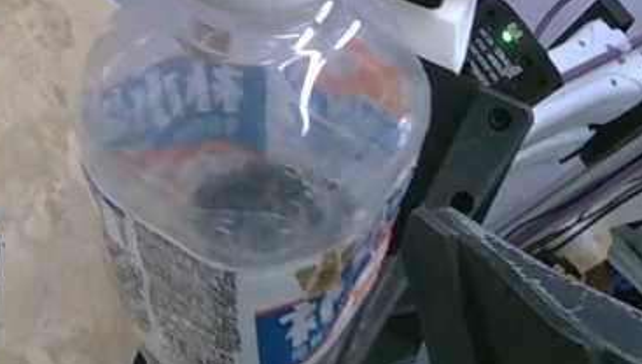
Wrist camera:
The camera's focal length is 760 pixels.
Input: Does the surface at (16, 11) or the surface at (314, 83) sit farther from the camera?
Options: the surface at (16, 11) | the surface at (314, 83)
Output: the surface at (16, 11)
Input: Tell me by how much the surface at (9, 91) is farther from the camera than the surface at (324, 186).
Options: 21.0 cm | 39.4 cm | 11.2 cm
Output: 39.4 cm
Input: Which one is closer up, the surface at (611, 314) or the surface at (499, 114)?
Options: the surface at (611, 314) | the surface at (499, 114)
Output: the surface at (611, 314)
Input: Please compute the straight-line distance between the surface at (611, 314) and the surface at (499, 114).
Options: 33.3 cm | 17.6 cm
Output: 17.6 cm
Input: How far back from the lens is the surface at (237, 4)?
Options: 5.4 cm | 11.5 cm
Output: 11.5 cm
